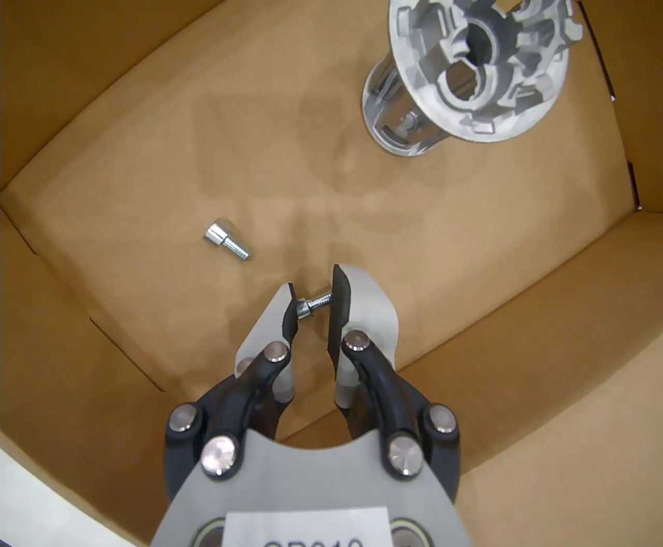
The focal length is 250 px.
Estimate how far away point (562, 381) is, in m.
0.100
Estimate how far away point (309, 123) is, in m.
0.115
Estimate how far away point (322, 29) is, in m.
0.105
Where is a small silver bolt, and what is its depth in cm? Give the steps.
Pixel: (217, 232)
Edges: (210, 226), (244, 260)
Apparent span = √((244 − 210)² + (260 − 226)²) = 48 px
Actual span ≈ 2.2 cm
Depth = focal length × actual span ÷ apparent span = 250 × 2.2 ÷ 48 = 11.5 cm
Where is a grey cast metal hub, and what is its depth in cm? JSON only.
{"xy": [466, 69], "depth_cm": 6.5}
